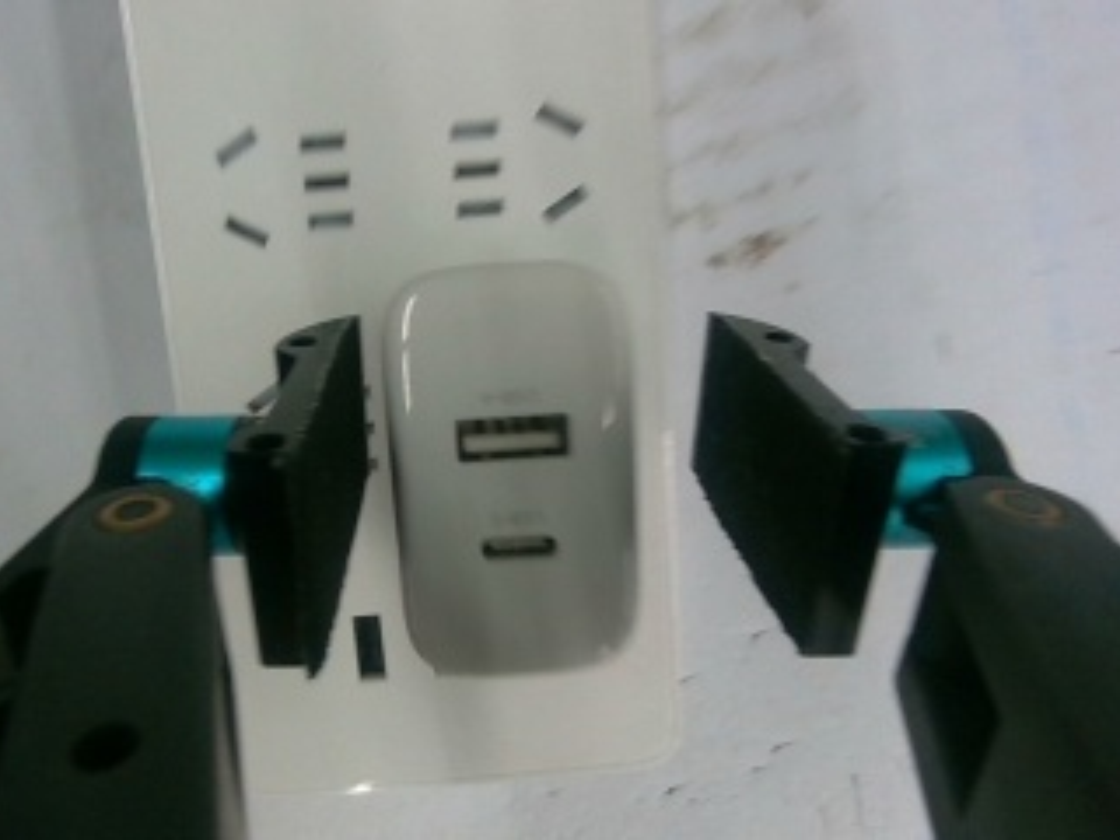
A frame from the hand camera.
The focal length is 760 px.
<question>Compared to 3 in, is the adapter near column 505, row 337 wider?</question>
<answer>No.</answer>
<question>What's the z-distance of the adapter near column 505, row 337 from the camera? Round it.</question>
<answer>12 cm.</answer>
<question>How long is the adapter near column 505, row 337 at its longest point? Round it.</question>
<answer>7 cm.</answer>
